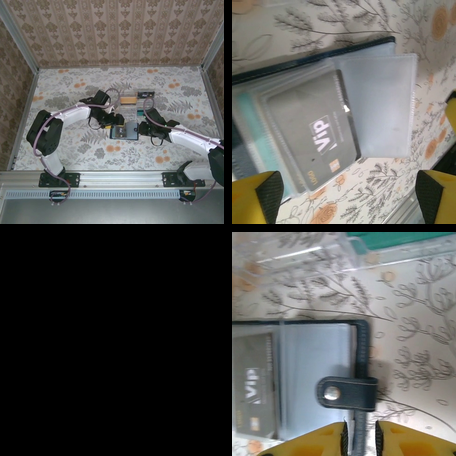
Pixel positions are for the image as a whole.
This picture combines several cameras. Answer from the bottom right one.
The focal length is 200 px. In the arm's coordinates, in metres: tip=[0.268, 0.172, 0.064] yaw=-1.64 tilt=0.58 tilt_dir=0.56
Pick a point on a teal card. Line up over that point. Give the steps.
Teal card: at (398, 240)
Where the gripper would land: (387, 405)
Gap right in the picture ≈ 0.013 m
Gap up in the picture ≈ 0.112 m
Picture right, in the arm's axes = (cos(yaw), sin(yaw)) = (cos(-1.64), sin(-1.64)) = (-0.069, -0.998)
Picture up, in the arm's axes = (-sin(yaw), cos(yaw)) = (0.998, -0.069)
Move = gap right · picture right + gap up · picture up = 0.013 · (-0.069, -0.998) + 0.112 · (0.998, -0.069) = (0.111, -0.021) m
Target = tip + move = (0.268, 0.172) + (0.111, -0.021) = (0.379, 0.151) m
Distance to move = √(0.111² + (-0.021)²) = 0.113 m
Already lined up (within 0.02 m)? 0.113 ≥ 0.02, so no
